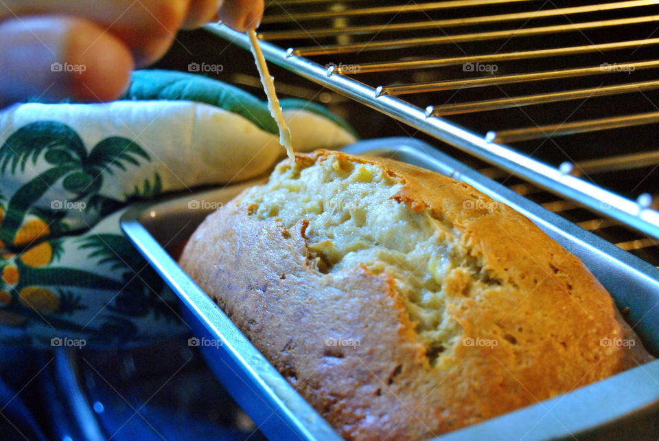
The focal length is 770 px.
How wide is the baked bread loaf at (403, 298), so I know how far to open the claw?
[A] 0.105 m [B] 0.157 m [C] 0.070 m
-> [A]
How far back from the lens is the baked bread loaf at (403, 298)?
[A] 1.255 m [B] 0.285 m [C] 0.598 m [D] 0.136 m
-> [B]
